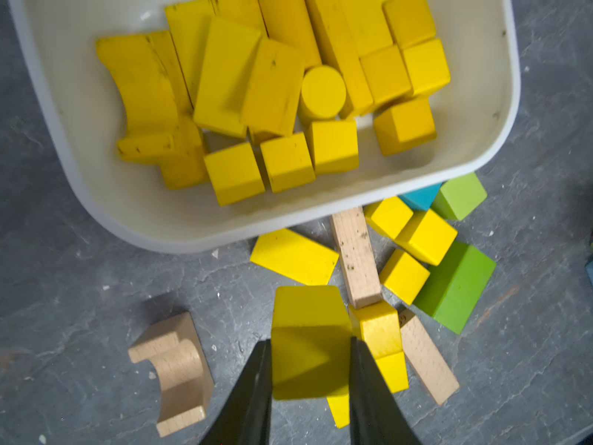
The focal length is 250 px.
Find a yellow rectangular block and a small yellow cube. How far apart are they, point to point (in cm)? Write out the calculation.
Yellow rectangular block: pixel (291, 255), depth ≈ 18.0 cm
Small yellow cube: pixel (427, 237), depth ≈ 18.1 cm
Offset across the image ≈ 10.0 cm
Depth offset = 18.1 - 18.0 = 0.1 cm
Straight-line distance = sqrt(offset across the image^2 + depth offset^2) = sqrt(10.0^2 + 0.1^2) = 10.0 cm
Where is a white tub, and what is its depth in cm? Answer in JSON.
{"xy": [163, 220], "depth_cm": 13.8}
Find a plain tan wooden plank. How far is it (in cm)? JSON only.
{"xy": [437, 377], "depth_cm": 20.5}
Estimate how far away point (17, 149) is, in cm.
16.1
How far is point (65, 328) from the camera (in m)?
0.171
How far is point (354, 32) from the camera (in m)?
0.163
